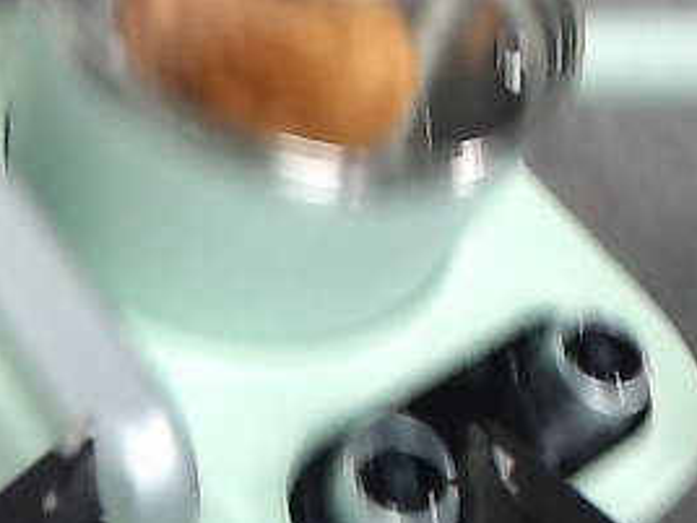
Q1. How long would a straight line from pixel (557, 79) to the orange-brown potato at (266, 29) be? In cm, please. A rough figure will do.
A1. 8 cm

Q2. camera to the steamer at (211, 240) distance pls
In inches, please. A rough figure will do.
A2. 12 in

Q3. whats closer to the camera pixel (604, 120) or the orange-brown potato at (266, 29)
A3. The orange-brown potato at (266, 29)

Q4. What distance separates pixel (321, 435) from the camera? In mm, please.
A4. 339 mm

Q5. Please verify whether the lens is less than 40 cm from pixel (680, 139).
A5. No

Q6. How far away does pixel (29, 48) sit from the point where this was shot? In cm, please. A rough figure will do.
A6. 31 cm

